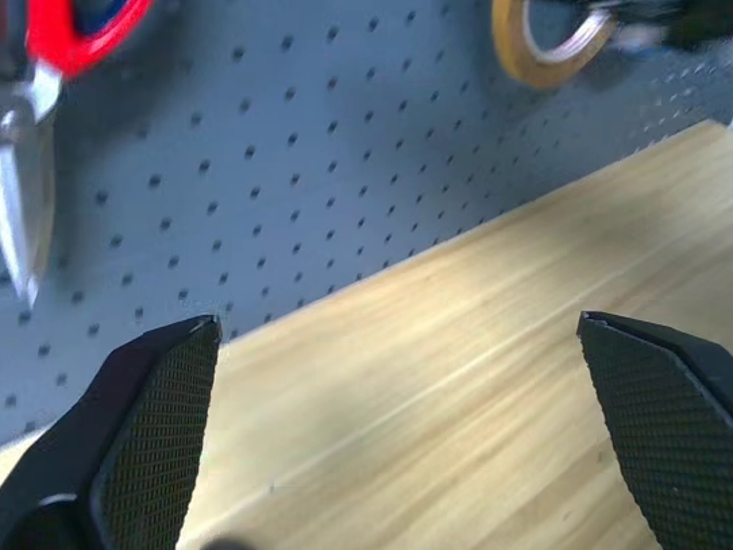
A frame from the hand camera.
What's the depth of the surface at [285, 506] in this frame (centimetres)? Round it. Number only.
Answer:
26
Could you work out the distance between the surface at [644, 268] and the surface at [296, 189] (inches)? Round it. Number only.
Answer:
10
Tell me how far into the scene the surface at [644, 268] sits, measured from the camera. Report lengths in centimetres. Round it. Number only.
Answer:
39
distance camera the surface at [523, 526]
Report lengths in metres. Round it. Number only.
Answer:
0.26
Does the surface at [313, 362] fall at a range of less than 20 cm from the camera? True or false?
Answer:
False.
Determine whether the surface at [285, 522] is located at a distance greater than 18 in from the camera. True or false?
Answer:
False.
